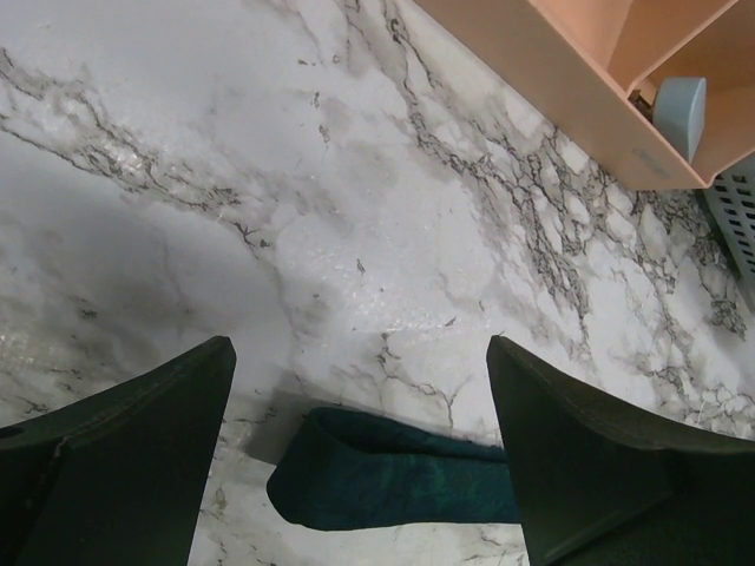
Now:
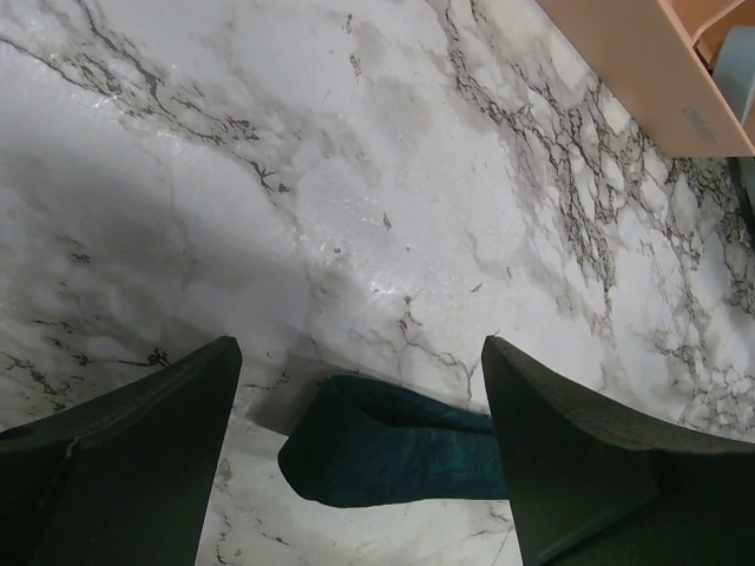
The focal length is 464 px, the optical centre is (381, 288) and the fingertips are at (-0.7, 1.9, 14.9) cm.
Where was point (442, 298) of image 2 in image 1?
[417, 333]
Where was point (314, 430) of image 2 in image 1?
[298, 459]
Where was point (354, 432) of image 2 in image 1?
[333, 459]
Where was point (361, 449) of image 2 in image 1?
[340, 475]
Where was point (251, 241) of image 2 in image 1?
[237, 291]
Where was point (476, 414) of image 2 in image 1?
[458, 440]
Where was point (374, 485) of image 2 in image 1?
[356, 509]
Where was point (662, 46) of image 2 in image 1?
[601, 99]
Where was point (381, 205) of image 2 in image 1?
[354, 253]
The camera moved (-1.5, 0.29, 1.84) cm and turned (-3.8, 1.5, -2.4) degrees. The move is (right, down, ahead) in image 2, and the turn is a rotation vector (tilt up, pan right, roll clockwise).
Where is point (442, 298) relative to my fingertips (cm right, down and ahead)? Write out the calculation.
Same point in image 1: (417, 333)
Lens distortion: small
Corrected for the turn = (417, 333) rotated by (3.8, -1.5, 2.4) degrees = (403, 303)
Parallax in x = 403 - 442 = -39 px
Pixels from centre = 403 - 381 = 22 px
Depth = (focal length * move right - pixels from centre * move ahead) / parallax = (464 * (-1.5) - 22 * 1.84) / (-39) = (-696 - 40.48) / (-39) = -736.48 / (-39) = 18.9 cm
Right of the camera = (x - centre x) * depth / focal length = (442 - 381) * 18.9 / 464 = 2.5 cm
Down from the camera = (y - centre y) * depth / focal length = (298 - 288) * 18.9 / 464 = 0.4 cm
Offset = (right, down, depth) - fingertips = (2.5, 0.4, 18.9) - (-0.7, 1.9, 14.9) = (3.2, -1.5, 4.0) cm
Between the fingers? no
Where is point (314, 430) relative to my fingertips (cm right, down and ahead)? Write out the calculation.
Same point in image 1: (298, 459)
Lens distortion: small
Corrected for the turn = (298, 459) rotated by (3.8, -1.5, 2.4) degrees = (281, 422)
Parallax in x = 281 - 314 = -33 px
Pixels from centre = 281 - 381 = -100 px
Depth = (focal length * move right - pixels from centre * move ahead) / parallax = (464 * (-1.5) - (-100) * 1.84) / (-33) = (-696 - (-184)) / (-33) = -512 / (-33) = 15.5 cm
Right of the camera = (x - centre x) * depth / focal length = (314 - 381) * 15.5 / 464 = -2.2 cm
Down from the camera = (y - centre y) * depth / focal length = (430 - 288) * 15.5 / 464 = 4.7 cm
Offset = (right, down, depth) - fingertips = (-2.2, 4.7, 15.5) - (-0.7, 1.9, 14.9) = (-1.5, 2.8, 0.6) cm
Between the fingers? no
